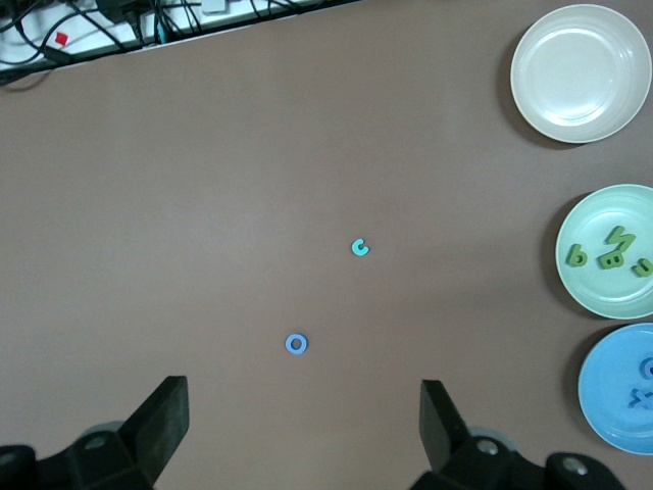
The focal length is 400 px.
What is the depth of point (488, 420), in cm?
61.6
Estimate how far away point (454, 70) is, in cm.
60.4
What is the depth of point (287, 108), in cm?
61.8
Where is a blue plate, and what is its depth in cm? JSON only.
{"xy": [615, 380], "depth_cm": 59.5}
